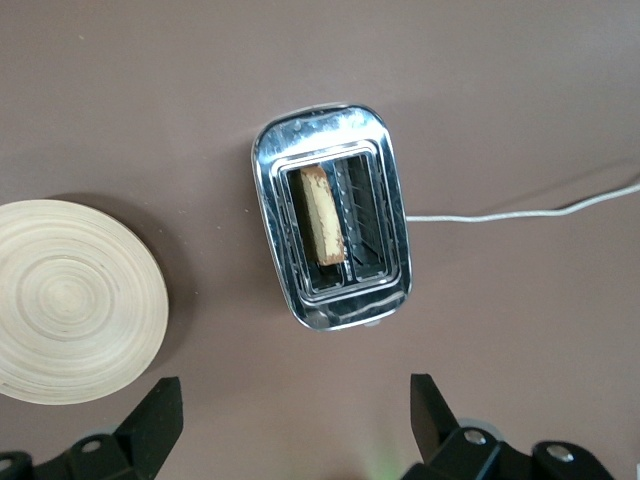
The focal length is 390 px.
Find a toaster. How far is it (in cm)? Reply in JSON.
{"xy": [332, 131], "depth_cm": 40.2}
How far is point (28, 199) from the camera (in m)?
0.54
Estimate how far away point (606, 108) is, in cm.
63.4
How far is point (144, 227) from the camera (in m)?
0.57
